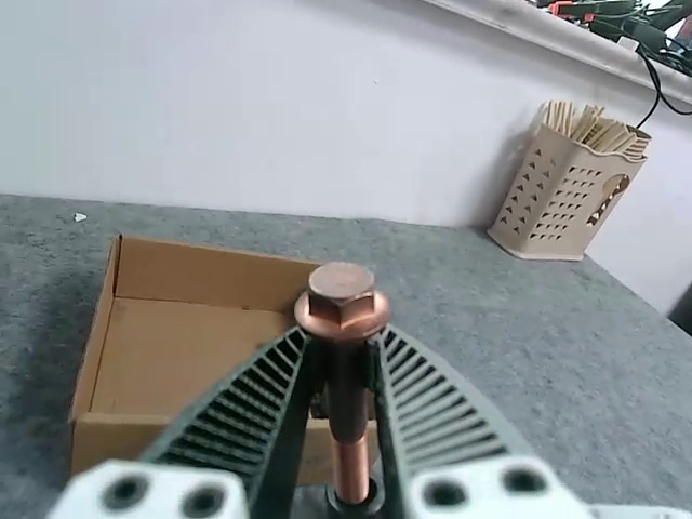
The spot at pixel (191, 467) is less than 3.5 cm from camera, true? no
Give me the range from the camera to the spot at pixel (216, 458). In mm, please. 86 mm
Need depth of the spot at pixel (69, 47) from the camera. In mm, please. 371 mm
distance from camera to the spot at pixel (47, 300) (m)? 0.328 m
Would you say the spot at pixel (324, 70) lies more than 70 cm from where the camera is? no
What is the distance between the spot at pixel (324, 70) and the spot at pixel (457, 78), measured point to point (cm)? 15.2 cm
